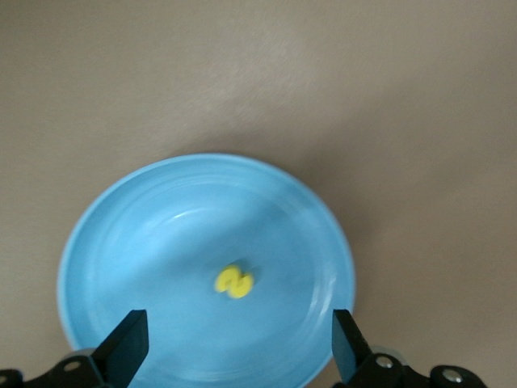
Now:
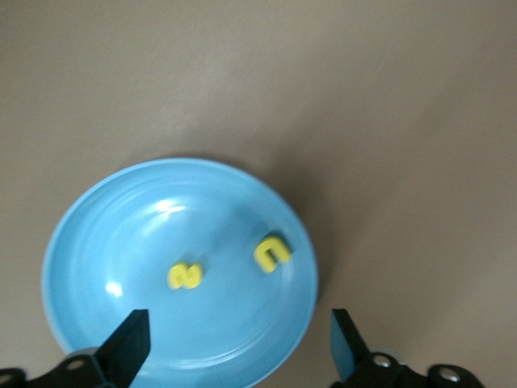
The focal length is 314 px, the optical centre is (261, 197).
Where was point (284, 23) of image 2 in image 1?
[391, 54]
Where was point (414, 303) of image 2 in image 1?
[428, 369]
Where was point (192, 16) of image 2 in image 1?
[304, 19]
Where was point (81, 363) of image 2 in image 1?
on the gripper
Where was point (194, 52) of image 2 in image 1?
[294, 55]
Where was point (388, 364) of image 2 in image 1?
on the gripper
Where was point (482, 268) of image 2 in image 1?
[504, 352]
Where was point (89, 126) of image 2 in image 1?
[162, 98]
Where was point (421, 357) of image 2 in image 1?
out of view
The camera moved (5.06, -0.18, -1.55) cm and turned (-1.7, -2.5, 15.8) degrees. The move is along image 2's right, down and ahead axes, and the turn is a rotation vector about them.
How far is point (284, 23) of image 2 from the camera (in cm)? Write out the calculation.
Same point in image 1: (391, 54)
Lens distortion: small
Corrected for the turn = (391, 54) rotated by (1.7, 2.5, -15.8) degrees = (362, 7)
Shift in x = 362 - 284 = 78 px
Pixels from centre = 362 - 261 = 101 px
Depth = (focal length * move right - pixels from centre * move ahead) / shift = (314 * 5.06 - 101 * (-1.55)) / 78 = (1588.84 - (-156.55)) / 78 = 1745.39 / 78 = 22.4 cm
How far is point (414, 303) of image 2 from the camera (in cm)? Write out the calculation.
Same point in image 1: (428, 369)
Lens distortion: small
Corrected for the turn = (428, 369) rotated by (1.7, 2.5, -15.8) degrees = (484, 308)
Shift in x = 484 - 414 = 70 px
Pixels from centre = 484 - 261 = 223 px
Depth = (focal length * move right - pixels from centre * move ahead) / shift = (314 * 5.06 - 223 * (-1.55)) / 70 = (1588.84 - (-345.65)) / 70 = 1934.49 / 70 = 27.6 cm
